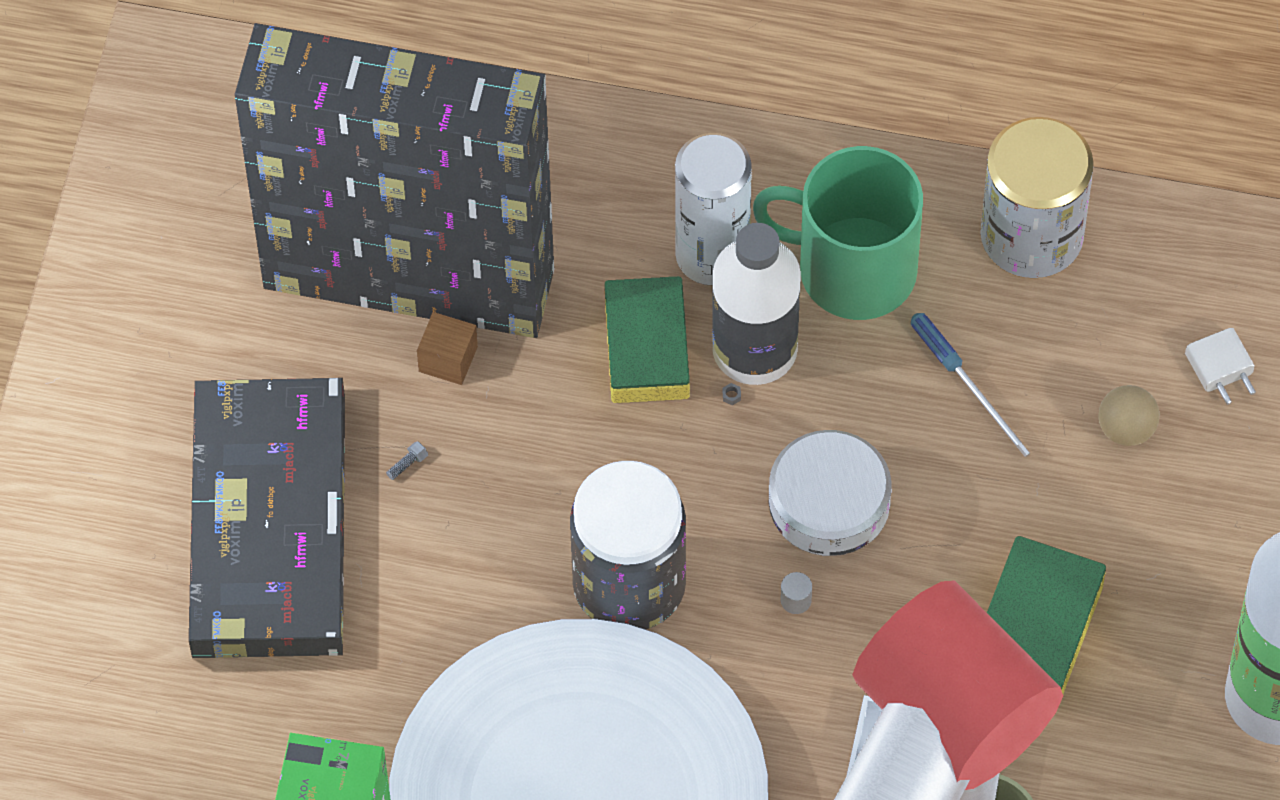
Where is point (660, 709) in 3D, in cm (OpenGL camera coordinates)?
(1.4, -21.2, -360.8)

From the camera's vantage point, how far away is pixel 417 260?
368.2 centimetres

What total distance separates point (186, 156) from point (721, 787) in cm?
63.3

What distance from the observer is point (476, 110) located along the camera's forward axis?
11.544 ft

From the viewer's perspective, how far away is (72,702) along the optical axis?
3623 mm

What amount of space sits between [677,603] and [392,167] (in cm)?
36.2

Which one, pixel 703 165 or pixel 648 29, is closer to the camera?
pixel 703 165

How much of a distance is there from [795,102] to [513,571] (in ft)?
3.75

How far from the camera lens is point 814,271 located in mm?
3724

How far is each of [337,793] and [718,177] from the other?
1.814 feet

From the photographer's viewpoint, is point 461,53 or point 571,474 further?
point 461,53

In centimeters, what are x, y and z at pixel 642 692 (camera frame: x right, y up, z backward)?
(0.2, -20.1, -361.3)

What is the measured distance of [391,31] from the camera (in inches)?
187.17

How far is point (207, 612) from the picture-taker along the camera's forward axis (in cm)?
362.0

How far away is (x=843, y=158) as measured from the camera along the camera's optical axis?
3.71 m

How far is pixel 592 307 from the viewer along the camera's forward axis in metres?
3.76
